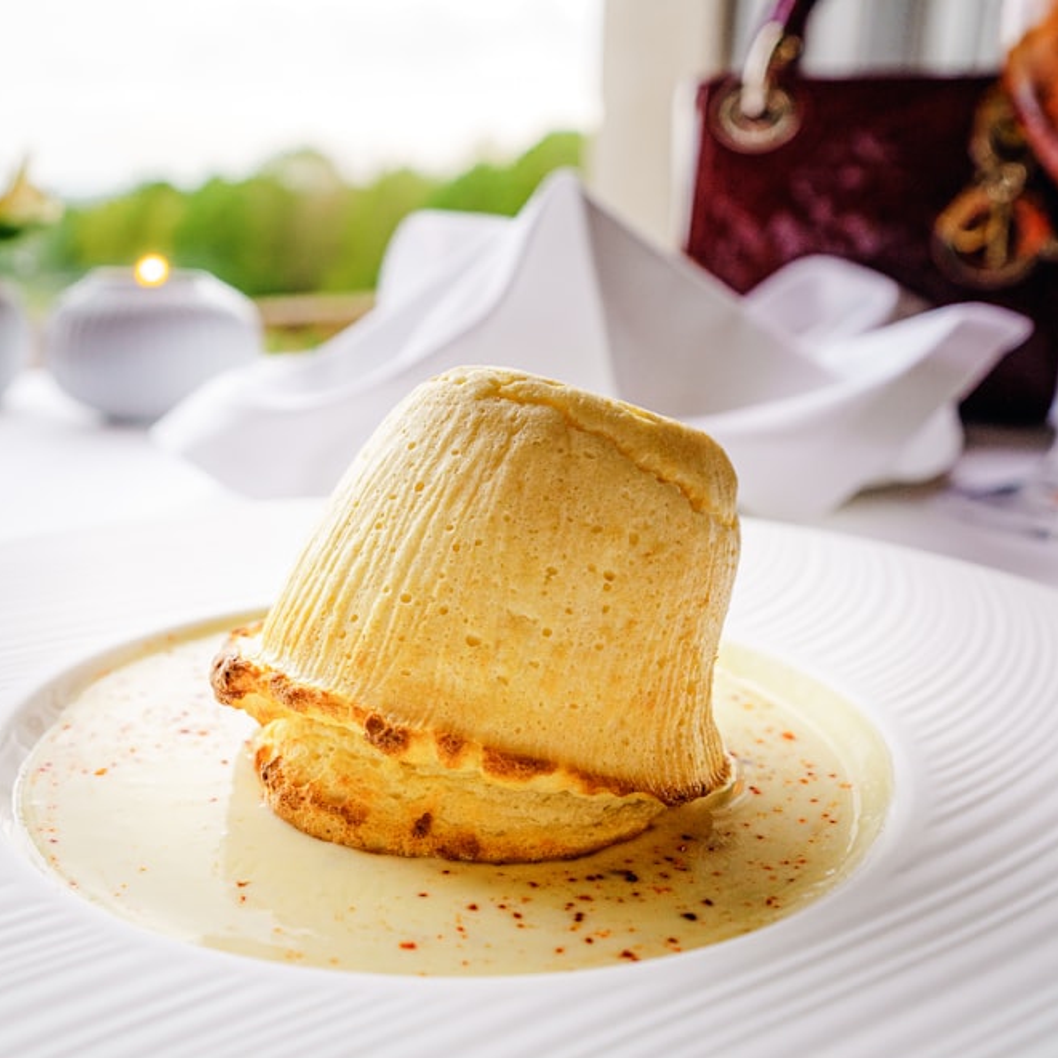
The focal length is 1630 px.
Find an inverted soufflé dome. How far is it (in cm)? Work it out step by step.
Pixel: (496, 626)
Edge pixels: (295, 823), (703, 434)
Size in pixels = √((703 − 295)² + (823 − 434)²) = 564 px
True size ≈ 9.0 cm
Depth = focal length × true size ÷ size in pixels = 1630 × 9.0 ÷ 564 = 26.0 cm
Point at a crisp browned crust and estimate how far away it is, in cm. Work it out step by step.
Pixel: (404, 741)
Edge pixels: (212, 674), (706, 794)
Size in pixels = √((706 − 212)² + (794 − 674)²) = 508 px
True size ≈ 8.0 cm
Depth = focal length × true size ÷ size in pixels = 1630 × 8.0 ÷ 508 = 25.7 cm
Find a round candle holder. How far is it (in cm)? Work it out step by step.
Pixel: (146, 338)
Edge pixels: (45, 354), (261, 320)
Size in pixels = √((261 − 45)² + (354 − 320)²) = 219 px
True size ≈ 7.1 cm
Depth = focal length × true size ÷ size in pixels = 1630 × 7.1 ÷ 219 = 52.8 cm
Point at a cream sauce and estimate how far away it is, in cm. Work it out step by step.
Pixel: (432, 917)
Edge pixels: (23, 821), (868, 841)
Size in pixels = √((868 − 23)² + (841 − 821)²) = 845 px
True size ≈ 13.1 cm
Depth = focal length × true size ÷ size in pixels = 1630 × 13.1 ÷ 845 = 25.3 cm
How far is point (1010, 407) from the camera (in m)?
0.508
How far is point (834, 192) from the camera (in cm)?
51.0
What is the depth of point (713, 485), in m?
0.264
